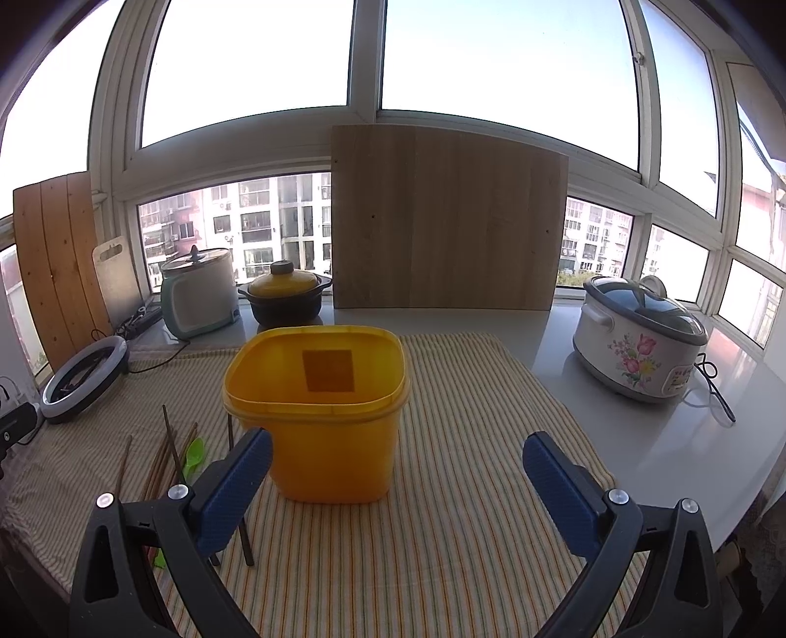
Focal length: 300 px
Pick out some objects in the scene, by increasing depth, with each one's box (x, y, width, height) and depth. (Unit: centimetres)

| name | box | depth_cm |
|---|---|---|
| striped tablecloth | [2, 334, 611, 304] | 23.0 |
| green plastic spoon | [154, 437, 51, 131] | 28.8 |
| yellow plastic bin | [222, 326, 188, 178] | 31.6 |
| white floral slow cooker | [573, 276, 135, 126] | 34.6 |
| brown wooden plank panel | [332, 127, 83, 181] | 56.0 |
| brown wooden plank panel | [523, 149, 45, 160] | 59.6 |
| large wooden board | [332, 125, 235, 185] | 60.9 |

